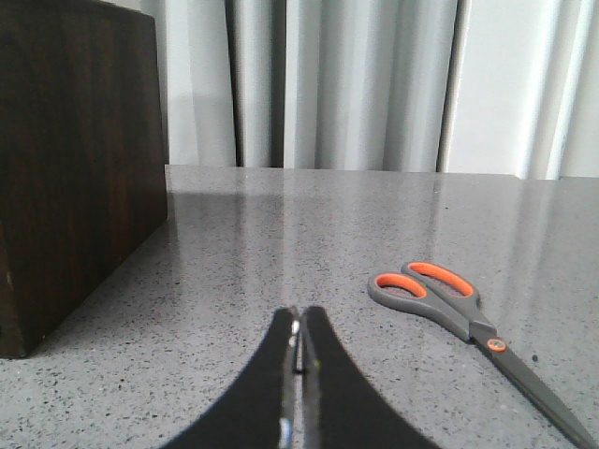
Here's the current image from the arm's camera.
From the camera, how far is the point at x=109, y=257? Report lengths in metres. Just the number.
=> 0.368
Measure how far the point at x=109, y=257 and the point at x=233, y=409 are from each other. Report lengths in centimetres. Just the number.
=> 33.0
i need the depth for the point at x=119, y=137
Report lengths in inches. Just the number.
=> 14.5
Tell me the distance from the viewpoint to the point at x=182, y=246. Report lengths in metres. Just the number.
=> 0.434
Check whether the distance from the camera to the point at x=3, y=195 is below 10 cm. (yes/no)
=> No.
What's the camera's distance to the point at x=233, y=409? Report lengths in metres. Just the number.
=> 0.072
